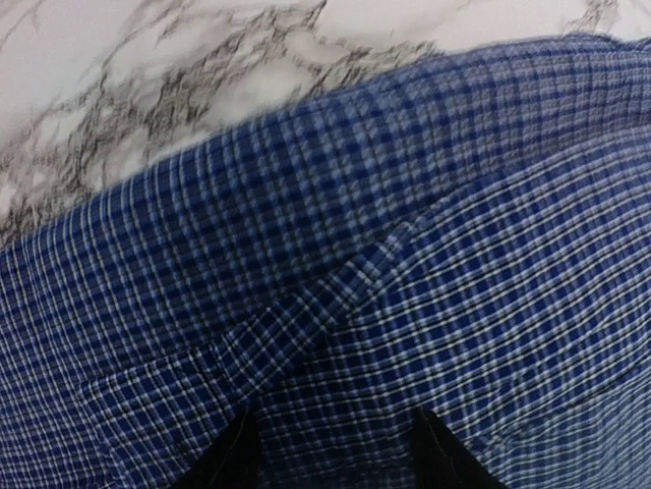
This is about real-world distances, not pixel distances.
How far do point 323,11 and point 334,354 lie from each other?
127 mm

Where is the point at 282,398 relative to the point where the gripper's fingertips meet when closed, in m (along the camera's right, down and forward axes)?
(-0.016, -0.010, 0.001)

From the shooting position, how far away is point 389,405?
0.302ft

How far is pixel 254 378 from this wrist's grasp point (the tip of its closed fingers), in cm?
2.8

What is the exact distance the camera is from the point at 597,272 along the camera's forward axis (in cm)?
9.2

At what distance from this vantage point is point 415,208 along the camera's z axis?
0.10 m

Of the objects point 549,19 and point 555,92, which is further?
point 549,19

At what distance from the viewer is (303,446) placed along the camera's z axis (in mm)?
93

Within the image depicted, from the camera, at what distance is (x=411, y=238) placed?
3.78 inches

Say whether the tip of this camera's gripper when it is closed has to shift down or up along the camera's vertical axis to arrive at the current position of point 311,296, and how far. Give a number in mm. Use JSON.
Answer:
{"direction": "up", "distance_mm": 40}

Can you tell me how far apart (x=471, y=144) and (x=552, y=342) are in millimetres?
67

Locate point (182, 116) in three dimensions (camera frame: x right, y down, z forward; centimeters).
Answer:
(-5.4, -4.9, 11.0)

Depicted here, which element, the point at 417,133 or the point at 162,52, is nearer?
the point at 417,133

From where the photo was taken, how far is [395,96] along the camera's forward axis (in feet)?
0.29

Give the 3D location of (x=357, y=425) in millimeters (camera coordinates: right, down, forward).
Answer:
(8, 52, 93)

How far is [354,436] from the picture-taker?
0.305 ft

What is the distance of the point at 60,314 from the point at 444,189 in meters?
0.13

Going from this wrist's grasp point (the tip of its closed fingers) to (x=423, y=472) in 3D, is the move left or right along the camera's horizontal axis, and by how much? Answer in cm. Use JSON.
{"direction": "right", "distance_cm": 2.4}

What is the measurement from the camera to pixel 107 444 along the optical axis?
3.57 inches

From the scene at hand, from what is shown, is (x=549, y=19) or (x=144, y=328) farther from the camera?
(x=549, y=19)

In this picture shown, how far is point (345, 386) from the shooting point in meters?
0.09

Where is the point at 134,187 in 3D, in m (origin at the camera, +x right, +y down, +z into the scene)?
(-0.060, -0.019, 0.092)

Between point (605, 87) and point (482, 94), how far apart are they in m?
0.06

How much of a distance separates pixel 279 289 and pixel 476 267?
0.06m

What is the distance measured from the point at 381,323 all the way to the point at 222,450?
0.178 ft
